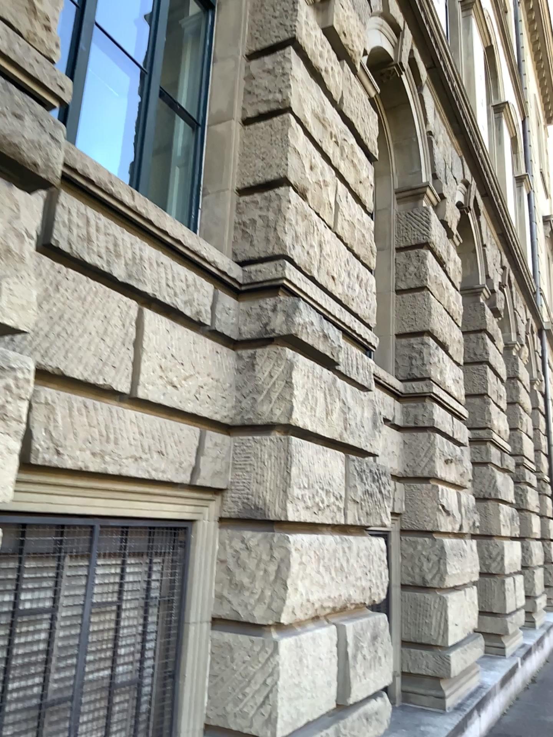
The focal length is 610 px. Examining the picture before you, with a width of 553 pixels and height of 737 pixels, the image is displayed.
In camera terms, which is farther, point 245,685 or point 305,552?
point 305,552

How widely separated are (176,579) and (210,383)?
1030 mm

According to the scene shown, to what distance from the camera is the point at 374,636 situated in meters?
4.03

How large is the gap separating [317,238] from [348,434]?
131cm

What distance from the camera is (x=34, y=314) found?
7.46 ft

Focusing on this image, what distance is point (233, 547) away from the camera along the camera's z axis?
3.20m

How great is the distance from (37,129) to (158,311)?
1.18 m

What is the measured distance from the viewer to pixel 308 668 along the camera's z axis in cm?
335

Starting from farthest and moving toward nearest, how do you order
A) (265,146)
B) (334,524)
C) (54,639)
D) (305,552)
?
(265,146) → (334,524) → (305,552) → (54,639)

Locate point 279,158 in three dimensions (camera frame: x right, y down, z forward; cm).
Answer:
(2, -126, 380)

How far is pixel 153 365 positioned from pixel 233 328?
0.71 metres

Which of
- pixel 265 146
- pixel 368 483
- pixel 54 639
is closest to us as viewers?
pixel 54 639

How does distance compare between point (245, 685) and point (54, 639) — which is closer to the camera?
point (54, 639)

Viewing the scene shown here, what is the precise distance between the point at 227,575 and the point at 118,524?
2.19ft

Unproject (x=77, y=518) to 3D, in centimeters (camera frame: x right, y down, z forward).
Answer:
(-88, 70, 273)

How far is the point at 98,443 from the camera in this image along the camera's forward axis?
102 inches

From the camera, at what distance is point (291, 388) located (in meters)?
3.45

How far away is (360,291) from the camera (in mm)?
4641

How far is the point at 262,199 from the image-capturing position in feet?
12.4

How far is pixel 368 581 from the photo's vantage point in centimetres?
403

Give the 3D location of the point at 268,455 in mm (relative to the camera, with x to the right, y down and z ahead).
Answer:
(-40, 499, 3246)

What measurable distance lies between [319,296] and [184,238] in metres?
1.12

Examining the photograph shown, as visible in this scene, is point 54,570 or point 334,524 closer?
point 54,570
